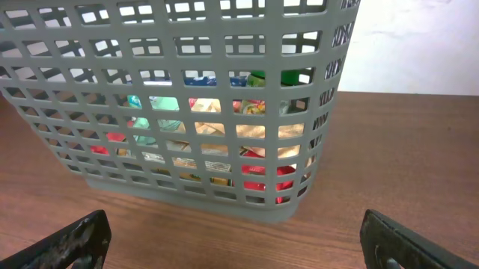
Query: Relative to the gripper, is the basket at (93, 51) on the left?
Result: Yes
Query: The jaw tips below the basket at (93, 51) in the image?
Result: Yes
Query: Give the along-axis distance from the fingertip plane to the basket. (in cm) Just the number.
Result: 11.6
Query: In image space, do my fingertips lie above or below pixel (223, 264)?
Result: Above
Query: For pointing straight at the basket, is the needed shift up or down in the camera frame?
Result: up
